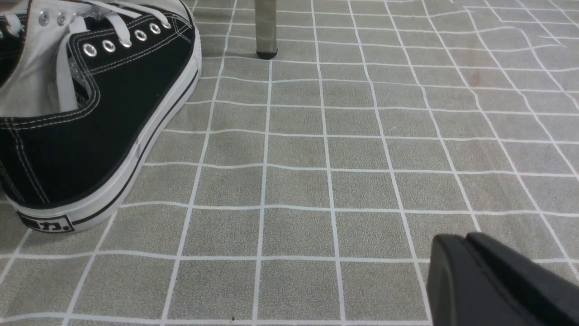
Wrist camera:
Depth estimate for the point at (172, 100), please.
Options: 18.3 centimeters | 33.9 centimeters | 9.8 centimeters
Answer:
33.9 centimeters
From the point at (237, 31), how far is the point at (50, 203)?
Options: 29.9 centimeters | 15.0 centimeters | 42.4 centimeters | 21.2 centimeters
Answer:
29.9 centimeters
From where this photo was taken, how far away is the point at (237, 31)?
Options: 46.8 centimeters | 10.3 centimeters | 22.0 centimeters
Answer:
46.8 centimeters
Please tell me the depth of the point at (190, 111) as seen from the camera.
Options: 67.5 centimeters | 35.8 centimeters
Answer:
35.8 centimeters
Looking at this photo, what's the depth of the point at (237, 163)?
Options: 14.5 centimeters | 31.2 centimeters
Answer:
31.2 centimeters
